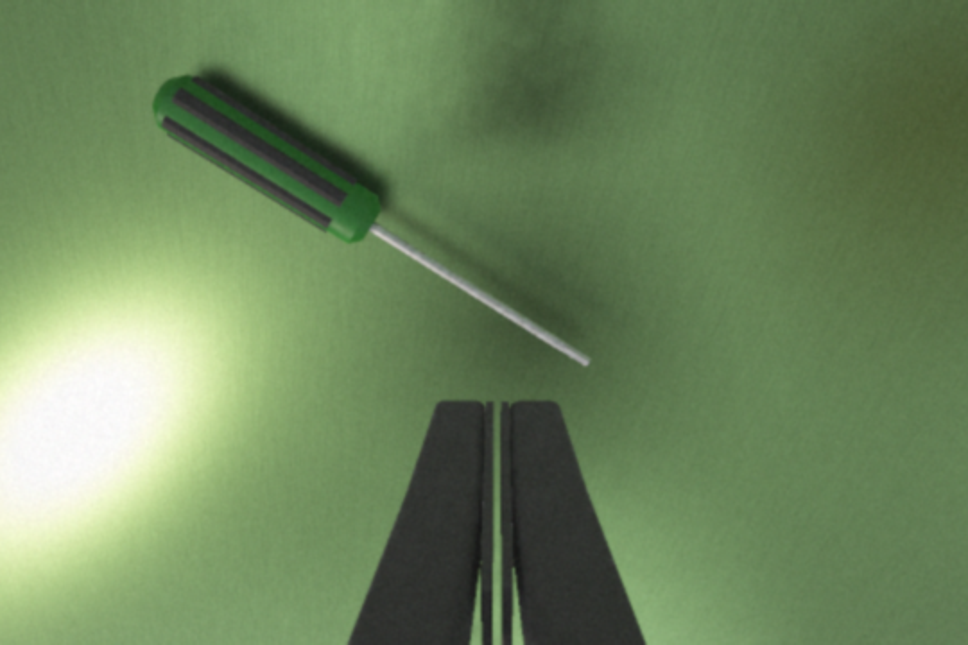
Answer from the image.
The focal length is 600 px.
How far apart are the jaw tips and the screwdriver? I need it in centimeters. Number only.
10.9
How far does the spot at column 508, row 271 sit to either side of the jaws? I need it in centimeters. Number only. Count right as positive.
0.4
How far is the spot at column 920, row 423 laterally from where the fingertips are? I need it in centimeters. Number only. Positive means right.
15.0
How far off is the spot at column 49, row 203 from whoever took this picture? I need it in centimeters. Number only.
18.9
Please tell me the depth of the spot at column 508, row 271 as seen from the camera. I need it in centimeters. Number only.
19.2
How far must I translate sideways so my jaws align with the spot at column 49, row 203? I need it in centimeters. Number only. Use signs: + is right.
-14.1
